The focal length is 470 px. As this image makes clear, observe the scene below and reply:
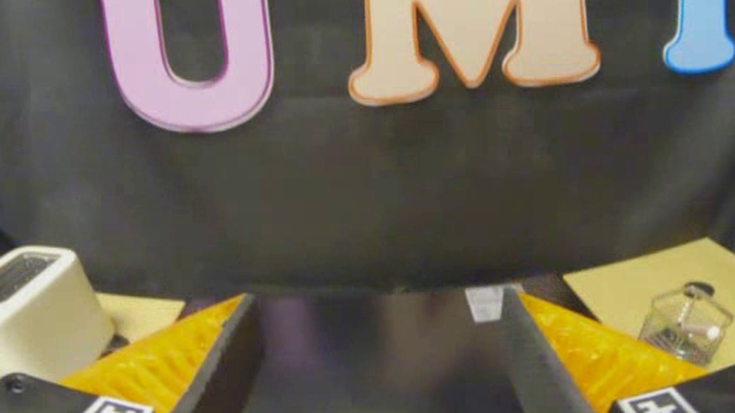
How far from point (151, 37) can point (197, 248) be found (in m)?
0.360

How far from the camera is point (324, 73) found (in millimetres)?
565

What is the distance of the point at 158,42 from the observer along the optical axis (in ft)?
1.774

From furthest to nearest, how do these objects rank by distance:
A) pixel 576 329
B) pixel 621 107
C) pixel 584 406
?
pixel 621 107, pixel 576 329, pixel 584 406

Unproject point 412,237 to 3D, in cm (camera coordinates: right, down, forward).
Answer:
(6.4, 5.3, 67.8)

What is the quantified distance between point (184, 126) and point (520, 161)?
0.469m

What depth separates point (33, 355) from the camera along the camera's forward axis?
381 millimetres

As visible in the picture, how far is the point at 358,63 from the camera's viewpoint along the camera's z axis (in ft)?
1.836

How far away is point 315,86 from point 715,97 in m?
0.634

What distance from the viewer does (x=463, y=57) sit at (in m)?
0.555

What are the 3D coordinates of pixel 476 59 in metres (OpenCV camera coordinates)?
(0.140, -0.212, 0.556)

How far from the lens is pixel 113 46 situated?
0.542 meters

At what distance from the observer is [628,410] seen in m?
0.071

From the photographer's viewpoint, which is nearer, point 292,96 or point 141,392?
point 141,392

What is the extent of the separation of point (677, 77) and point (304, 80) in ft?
1.818

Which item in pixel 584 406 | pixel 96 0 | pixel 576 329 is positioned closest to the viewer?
pixel 584 406

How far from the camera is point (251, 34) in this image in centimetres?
53.8

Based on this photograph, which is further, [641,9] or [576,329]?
[641,9]

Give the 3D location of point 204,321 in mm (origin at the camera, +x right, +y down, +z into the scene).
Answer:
(-49, 42, 133)

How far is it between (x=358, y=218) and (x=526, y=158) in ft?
0.837

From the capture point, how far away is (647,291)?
598 mm

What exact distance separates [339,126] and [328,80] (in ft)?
0.230

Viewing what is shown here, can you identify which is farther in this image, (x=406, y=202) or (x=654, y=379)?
(x=406, y=202)
